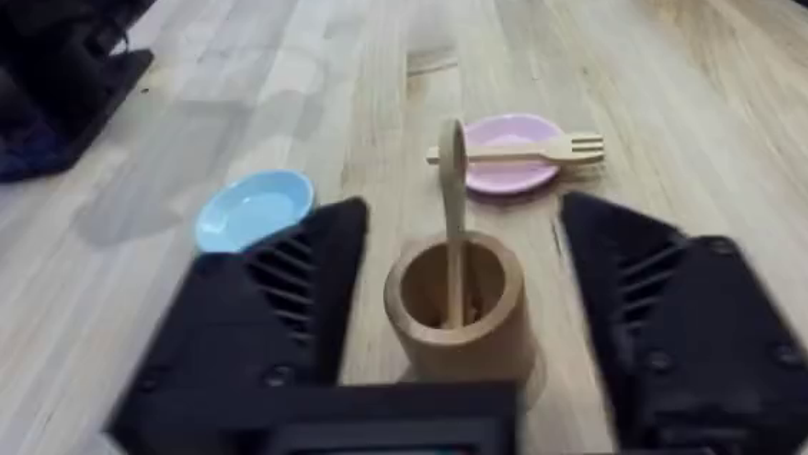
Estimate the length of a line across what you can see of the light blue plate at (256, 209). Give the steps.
Actual size: about 8.0 cm
Edges: (194, 238), (309, 180)
Size in pixels = sqrt((309 - 194)^2 + (238 - 180)^2) = 129 px
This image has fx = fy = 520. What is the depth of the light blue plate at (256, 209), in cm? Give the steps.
Distance = focal length * actual size / size in pixels = 520 * 8.0 / 129 = 32.2 cm
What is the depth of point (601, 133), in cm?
35.6
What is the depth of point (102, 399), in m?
0.269
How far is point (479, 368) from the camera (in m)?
0.208
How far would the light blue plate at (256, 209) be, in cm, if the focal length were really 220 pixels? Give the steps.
Distance = focal length * actual size / size in pixels = 220 * 8.0 / 129 = 13.6 cm
